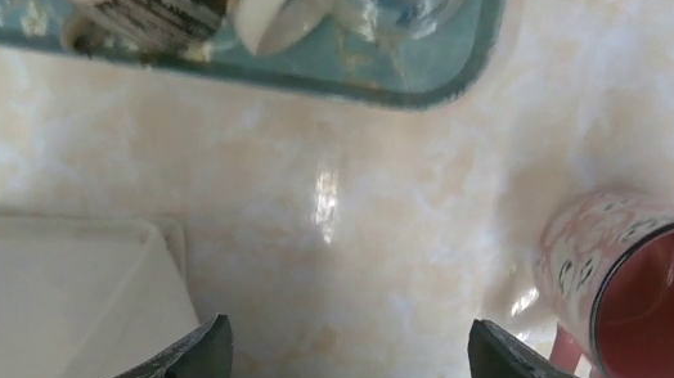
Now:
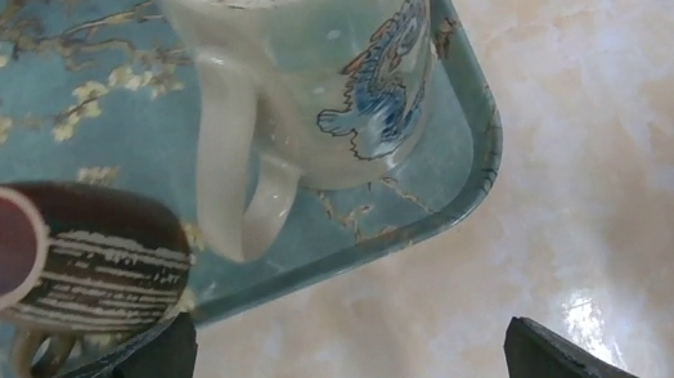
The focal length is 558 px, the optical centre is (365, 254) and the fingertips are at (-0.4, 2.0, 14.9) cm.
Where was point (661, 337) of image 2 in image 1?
[501, 263]
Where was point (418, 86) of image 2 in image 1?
[443, 0]
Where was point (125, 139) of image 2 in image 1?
out of view
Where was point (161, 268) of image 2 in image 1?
[197, 21]
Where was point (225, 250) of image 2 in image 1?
[246, 39]
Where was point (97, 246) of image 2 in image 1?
out of view
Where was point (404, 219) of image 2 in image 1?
[387, 84]
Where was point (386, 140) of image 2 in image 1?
[398, 26]
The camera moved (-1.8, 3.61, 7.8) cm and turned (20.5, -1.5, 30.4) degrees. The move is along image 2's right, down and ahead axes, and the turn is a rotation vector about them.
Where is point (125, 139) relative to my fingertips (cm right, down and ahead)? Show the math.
In image 1: out of view, so can't triangulate
Estimated depth ≈ 27.1 cm
Right of the camera = (x - centre x) · depth / focal length = (125 - 365) · 27.1 / 558 = -11.7 cm
Down from the camera = (y - centre y) · depth / focal length = (139 - 254) · 27.1 / 558 = -5.6 cm
Offset = (right, down, depth) - fingertips = (-11.7, -5.6, 27.1) - (-0.4, 2.0, 14.9) = (-11.3, -7.6, 12.2) cm
Would the fingertips close on that exact spot? no
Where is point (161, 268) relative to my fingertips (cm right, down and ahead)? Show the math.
In image 1: (197, 21)
Lens distortion: small
With the camera's turn undone = (197, 21) rotated by (-20.5, 1.5, -30.4) degrees = (181, 329)
Shift in y = 329 - 268 = 61 px
Pixels from centre = 329 - 254 = 75 px
Depth = (focal length · move down - pixels from centre · move ahead) / shift = (558 · 3.61 - 75 · 7.8) / 61 = (2014.38 - 585) / 61 = 1429.38 / 61 = 23.4 cm
Right of the camera = (x - centre x) · depth / focal length = (161 - 365) · 23.4 / 558 = -8.6 cm
Down from the camera = (y - centre y) · depth / focal length = (268 - 254) · 23.4 / 558 = 0.6 cm
Offset = (right, down, depth) - fingertips = (-8.6, 0.6, 23.4) - (-0.4, 2.0, 14.9) = (-8.2, -1.4, 8.5) cm
Would the fingertips close on that exact spot? no
